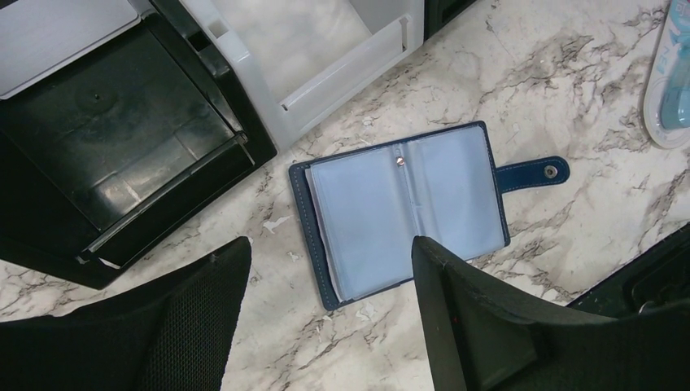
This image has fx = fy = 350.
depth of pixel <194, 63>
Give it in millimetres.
156

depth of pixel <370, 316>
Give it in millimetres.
258

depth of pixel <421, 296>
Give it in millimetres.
134

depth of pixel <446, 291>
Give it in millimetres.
101

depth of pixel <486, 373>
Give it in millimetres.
73

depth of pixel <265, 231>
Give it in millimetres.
236

